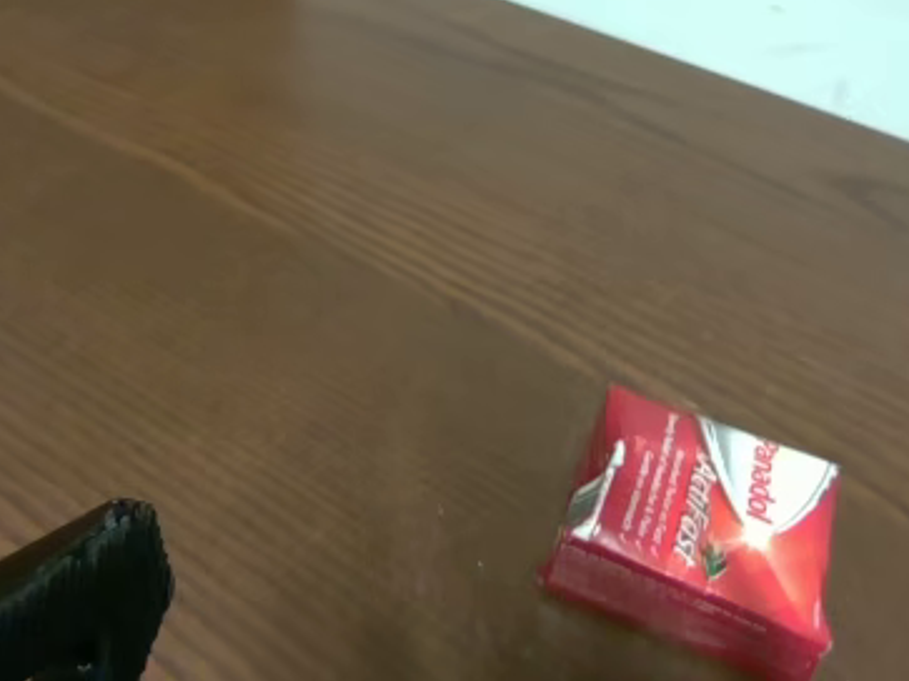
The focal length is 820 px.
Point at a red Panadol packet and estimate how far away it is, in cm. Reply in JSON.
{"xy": [694, 537], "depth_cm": 24.8}
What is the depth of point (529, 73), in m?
0.564
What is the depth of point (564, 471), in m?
0.302
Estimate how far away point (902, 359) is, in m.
0.383
